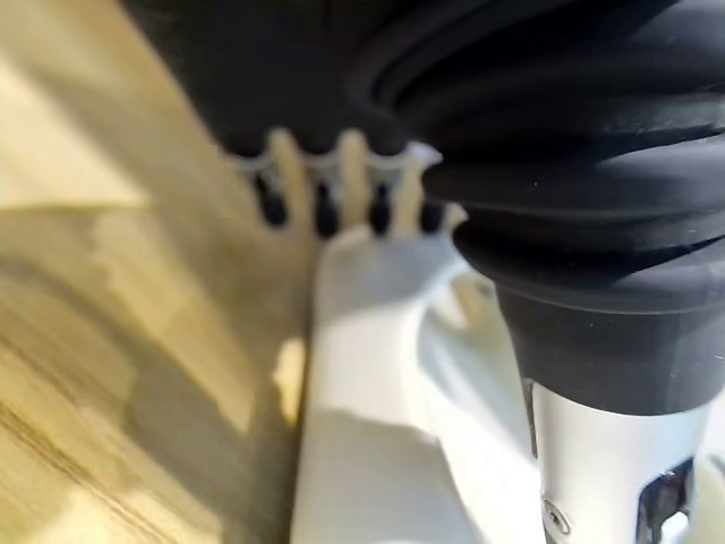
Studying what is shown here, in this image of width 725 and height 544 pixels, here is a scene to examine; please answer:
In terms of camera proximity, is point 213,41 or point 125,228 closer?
point 213,41

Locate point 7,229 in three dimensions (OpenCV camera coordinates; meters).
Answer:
(-0.114, -0.020, 0.111)

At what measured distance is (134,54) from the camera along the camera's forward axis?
0.541 feet

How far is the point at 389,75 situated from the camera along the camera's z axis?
6.4cm

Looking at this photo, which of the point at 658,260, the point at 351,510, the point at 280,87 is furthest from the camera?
the point at 351,510

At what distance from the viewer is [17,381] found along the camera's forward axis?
0.103 meters

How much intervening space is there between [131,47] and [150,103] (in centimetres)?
2.8

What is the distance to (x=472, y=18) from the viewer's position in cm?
5.1

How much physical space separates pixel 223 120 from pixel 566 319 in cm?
10.3

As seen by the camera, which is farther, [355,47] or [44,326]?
[44,326]

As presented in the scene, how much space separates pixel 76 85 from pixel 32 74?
1.4 cm

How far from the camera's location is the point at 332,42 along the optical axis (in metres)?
0.065

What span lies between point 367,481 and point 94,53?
20.8 centimetres

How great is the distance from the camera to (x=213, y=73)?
7.8 cm

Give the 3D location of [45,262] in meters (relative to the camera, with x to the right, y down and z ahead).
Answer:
(-0.107, -0.010, 0.117)

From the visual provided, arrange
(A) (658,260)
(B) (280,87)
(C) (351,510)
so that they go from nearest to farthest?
(A) (658,260)
(B) (280,87)
(C) (351,510)

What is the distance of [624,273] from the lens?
57 mm

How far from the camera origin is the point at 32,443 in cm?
10.1

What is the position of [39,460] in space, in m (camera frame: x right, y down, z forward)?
(-0.096, 0.049, 0.101)

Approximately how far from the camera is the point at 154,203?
0.503 ft

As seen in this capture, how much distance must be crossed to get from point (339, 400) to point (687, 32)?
5.73 inches

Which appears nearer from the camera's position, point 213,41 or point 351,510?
point 213,41

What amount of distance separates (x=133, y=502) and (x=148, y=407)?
0.099 ft
